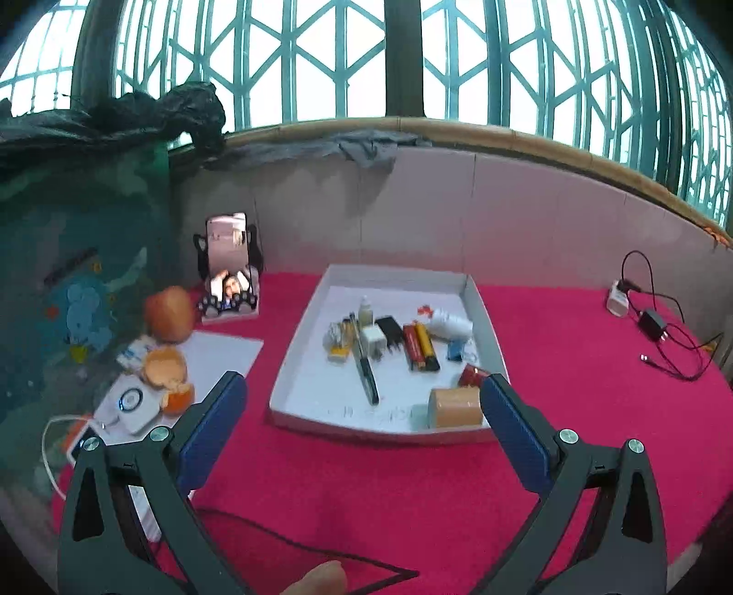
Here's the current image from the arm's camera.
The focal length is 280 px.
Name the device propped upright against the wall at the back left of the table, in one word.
Phone
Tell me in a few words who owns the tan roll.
Can't tell from the photo.
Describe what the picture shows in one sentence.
Two gripper jaws reach over a table with a bright pink-red cover, which holds a white tray of small items, a phone on a stand, some fruit and black cables, below windows with a patterned grille.
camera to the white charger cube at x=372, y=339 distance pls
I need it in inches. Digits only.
14.0
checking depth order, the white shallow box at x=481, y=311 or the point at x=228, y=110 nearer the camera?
white shallow box at x=481, y=311
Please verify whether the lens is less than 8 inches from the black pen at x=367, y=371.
No.
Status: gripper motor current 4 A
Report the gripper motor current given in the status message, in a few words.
4 A
